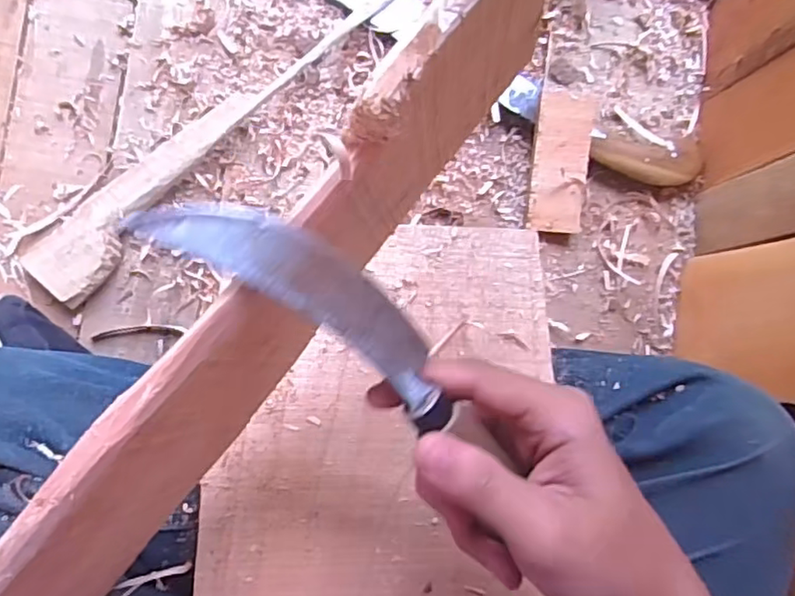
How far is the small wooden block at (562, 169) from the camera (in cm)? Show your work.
Edges: (570, 91), (551, 232)
Real size ≈ 12.4 cm
Apparent size = √((570 - 551)² + (232 - 91)²) = 142 px
Focal length ≈ 620 px
Distance from the camera = focal length × real size / apparent size = 620 × 12.4 / 142 = 54.1 cm
